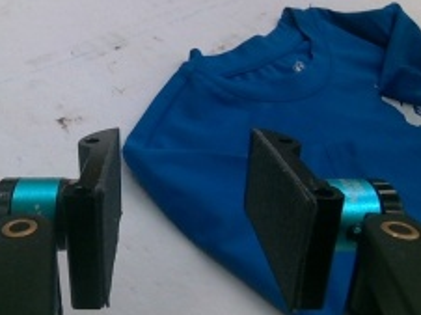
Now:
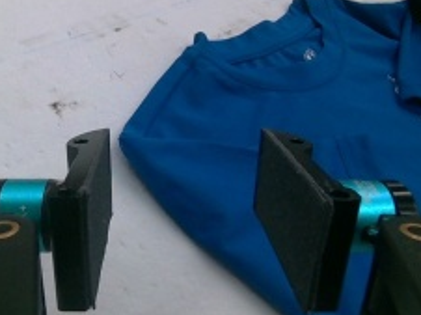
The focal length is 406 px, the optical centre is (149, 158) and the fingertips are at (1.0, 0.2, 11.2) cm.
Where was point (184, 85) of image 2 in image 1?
[181, 98]
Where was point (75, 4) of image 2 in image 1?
[76, 25]
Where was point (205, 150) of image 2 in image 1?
[203, 158]
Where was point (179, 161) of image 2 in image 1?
[179, 169]
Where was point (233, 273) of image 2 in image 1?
[231, 272]
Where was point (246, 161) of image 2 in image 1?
[239, 167]
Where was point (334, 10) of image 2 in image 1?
[321, 22]
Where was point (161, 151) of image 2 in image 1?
[162, 161]
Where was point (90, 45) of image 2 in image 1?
[92, 63]
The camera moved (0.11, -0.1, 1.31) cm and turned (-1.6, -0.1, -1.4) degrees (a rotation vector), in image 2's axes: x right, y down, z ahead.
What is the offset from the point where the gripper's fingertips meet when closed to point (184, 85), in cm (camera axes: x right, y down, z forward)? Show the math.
Match in image 1: (181, 98)
Lens distortion: small
Corrected for the turn = (181, 98) rotated by (1.6, 0.1, 1.4) degrees = (183, 87)
Disparity in y = 87 - 85 = 2 px, too small to triangulate
Depth ≈ 21.5 cm
Right of the camera = (x - centre x) * depth / focal length = (184 - 149) * 21.5 / 406 = 1.9 cm
Down from the camera = (y - centre y) * depth / focal length = (85 - 158) * 21.5 / 406 = -3.9 cm
From the fingertips = (right, down, depth) - fingertips = (1.9, -3.9, 21.5) - (1.0, 0.2, 11.2) = (0.9, -4.1, 10.3) cm
If I closed now, would that point be between the fingertips? no
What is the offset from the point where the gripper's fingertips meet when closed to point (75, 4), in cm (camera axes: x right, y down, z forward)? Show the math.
Match in image 1: (76, 25)
Lens distortion: small
Corrected for the turn = (76, 25) rotated by (1.6, 0.1, 1.4) degrees = (79, 11)
Disparity in y = 11 - 4 = 7 px, too small to triangulate
Depth ≈ 24.5 cm
Right of the camera = (x - centre x) * depth / focal length = (75 - 149) * 24.5 / 406 = -4.5 cm
Down from the camera = (y - centre y) * depth / focal length = (4 - 158) * 24.5 / 406 = -9.3 cm
From the fingertips = (right, down, depth) - fingertips = (-4.5, -9.3, 24.5) - (1.0, 0.2, 11.2) = (-5.5, -9.5, 13.3) cm
If I closed now, would that point be between the fingertips? no
